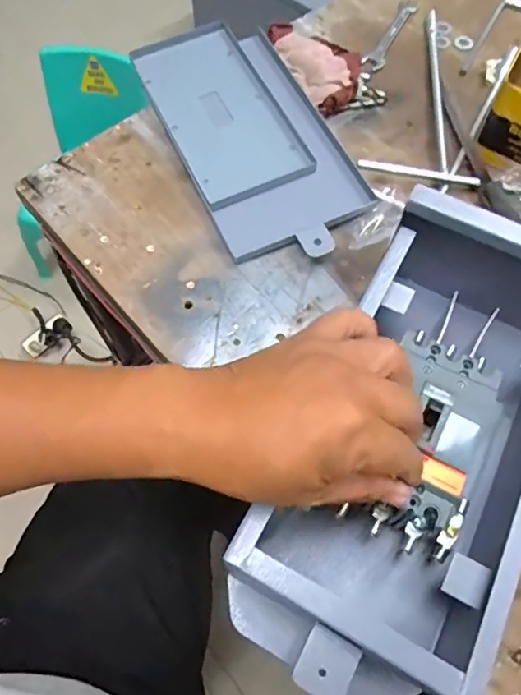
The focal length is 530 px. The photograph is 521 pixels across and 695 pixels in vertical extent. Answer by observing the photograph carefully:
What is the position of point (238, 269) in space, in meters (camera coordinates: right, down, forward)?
(-0.021, -0.074, 0.502)

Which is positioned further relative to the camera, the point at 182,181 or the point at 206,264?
the point at 182,181

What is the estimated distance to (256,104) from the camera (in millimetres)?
601

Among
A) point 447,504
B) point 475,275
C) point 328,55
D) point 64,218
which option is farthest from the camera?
point 328,55

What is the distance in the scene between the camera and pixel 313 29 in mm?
652

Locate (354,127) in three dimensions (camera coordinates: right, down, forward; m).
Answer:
(0.107, -0.249, 0.597)

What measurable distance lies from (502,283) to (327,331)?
0.239 meters

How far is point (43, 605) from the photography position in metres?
0.457

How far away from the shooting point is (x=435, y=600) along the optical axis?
1.236ft

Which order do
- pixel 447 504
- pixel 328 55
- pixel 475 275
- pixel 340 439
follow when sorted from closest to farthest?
pixel 340 439 < pixel 447 504 < pixel 475 275 < pixel 328 55

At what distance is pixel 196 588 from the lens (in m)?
0.515

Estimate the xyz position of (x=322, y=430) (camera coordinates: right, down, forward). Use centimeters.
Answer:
(2.9, 4.0, 25.0)

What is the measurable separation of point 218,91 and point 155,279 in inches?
10.25

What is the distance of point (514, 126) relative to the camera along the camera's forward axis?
53.2 cm

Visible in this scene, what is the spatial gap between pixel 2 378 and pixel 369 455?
0.631ft

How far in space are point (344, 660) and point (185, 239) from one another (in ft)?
1.256

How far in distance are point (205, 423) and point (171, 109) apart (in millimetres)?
453

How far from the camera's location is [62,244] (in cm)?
52.6

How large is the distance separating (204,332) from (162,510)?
0.176m

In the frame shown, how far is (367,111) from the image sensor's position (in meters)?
0.610

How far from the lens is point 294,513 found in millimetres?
404

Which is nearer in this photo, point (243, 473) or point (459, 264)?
point (243, 473)
